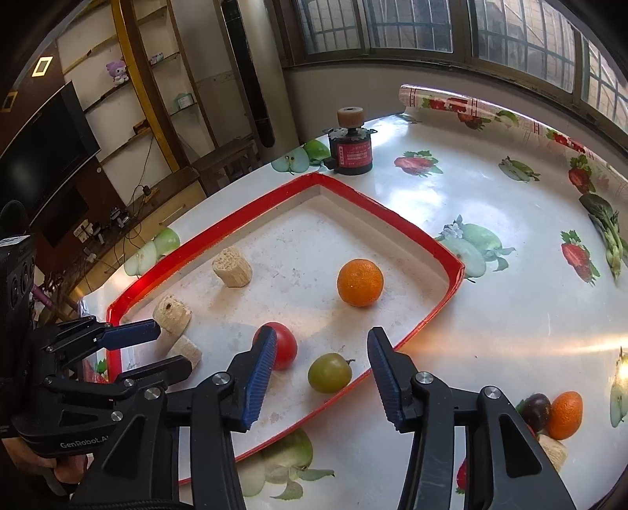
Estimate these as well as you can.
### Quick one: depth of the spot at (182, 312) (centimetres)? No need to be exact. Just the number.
18

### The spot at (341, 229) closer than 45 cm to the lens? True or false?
True

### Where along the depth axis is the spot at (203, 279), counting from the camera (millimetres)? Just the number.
231

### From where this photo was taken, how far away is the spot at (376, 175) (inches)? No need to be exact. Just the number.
12

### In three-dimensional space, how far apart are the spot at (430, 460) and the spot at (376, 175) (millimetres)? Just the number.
318

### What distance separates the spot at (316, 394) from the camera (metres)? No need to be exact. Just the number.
0.15

